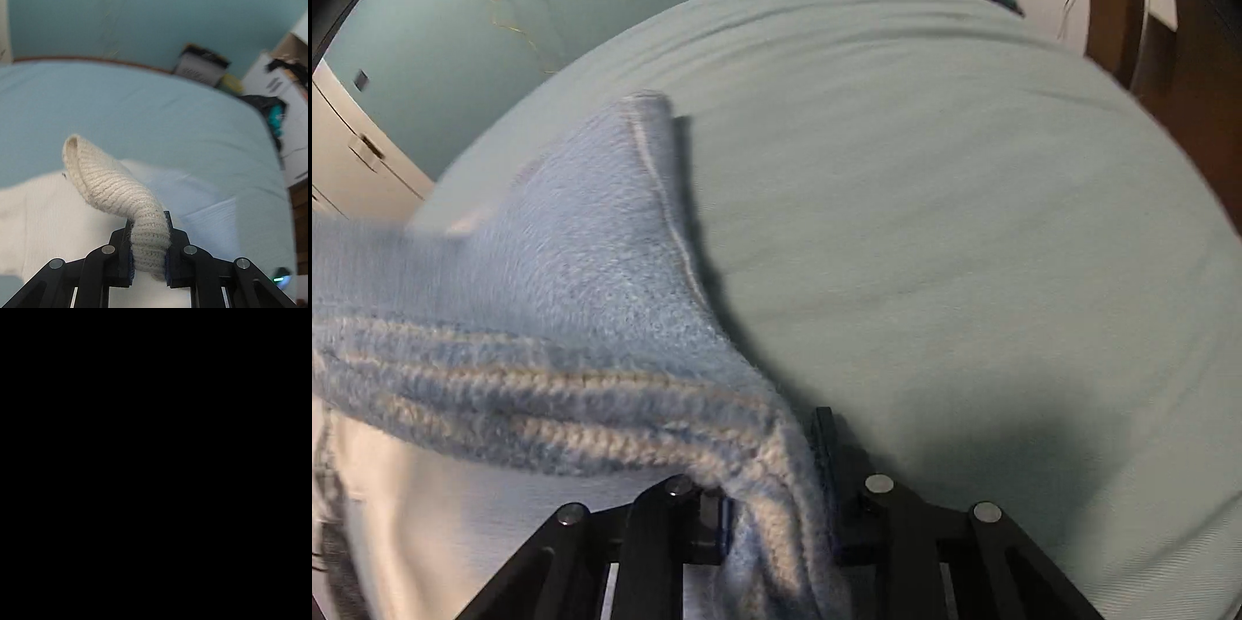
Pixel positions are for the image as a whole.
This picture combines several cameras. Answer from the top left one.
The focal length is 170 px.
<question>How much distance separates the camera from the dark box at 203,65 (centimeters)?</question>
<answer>The dark box at 203,65 sits about 129.2 centimeters away.</answer>
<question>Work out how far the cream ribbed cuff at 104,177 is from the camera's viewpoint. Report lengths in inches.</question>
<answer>It's 4.0 inches away.</answer>
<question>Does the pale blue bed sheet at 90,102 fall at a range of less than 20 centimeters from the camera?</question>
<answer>No.</answer>
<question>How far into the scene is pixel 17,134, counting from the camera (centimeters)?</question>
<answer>That's 34.2 centimeters.</answer>
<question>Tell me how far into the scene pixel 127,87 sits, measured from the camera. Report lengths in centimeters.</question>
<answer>54.6 centimeters, roughly.</answer>
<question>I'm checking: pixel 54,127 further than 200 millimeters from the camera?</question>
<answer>Yes.</answer>
